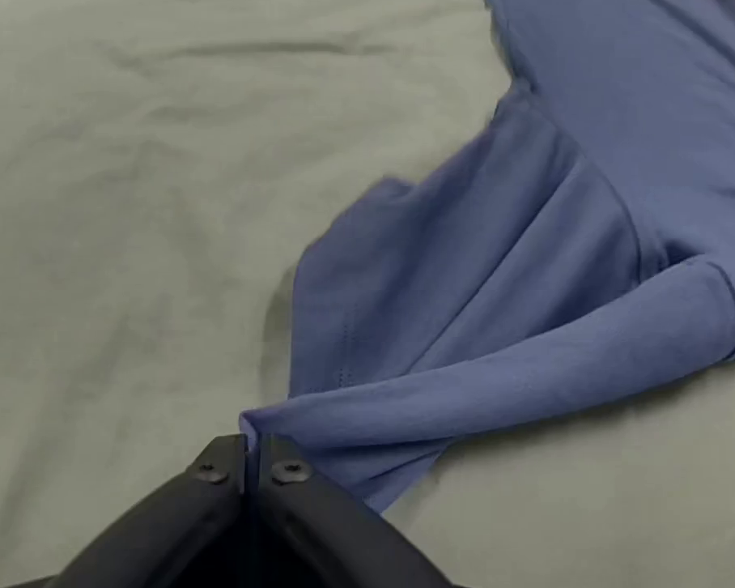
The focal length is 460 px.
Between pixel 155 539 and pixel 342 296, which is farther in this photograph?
pixel 342 296

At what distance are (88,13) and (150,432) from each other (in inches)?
12.79

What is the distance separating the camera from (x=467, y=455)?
138mm

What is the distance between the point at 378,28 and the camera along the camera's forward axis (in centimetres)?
26.2

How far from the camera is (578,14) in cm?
30.5

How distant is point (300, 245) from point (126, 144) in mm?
106

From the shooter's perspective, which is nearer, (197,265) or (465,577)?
(465,577)

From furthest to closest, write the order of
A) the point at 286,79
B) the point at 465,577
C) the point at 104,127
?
the point at 286,79 > the point at 104,127 > the point at 465,577

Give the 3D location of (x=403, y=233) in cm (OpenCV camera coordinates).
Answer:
(1.3, -2.1, 16.4)

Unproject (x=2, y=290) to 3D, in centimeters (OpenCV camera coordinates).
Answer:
(-14.5, 0.2, 14.4)

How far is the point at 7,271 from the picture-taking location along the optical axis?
149 millimetres

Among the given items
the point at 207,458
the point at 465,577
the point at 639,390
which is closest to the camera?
the point at 207,458

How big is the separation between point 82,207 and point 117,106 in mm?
73

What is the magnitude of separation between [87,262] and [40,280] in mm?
21

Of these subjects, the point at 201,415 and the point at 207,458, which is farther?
the point at 201,415

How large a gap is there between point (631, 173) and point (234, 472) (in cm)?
22.4

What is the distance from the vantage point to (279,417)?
0.127 meters

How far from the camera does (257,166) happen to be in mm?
191

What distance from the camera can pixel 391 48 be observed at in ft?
0.823

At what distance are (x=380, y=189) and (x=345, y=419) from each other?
0.090 metres

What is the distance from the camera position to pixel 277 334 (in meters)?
0.153

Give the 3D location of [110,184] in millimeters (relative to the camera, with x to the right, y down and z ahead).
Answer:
(-114, -48, 177)

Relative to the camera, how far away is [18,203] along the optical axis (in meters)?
0.166
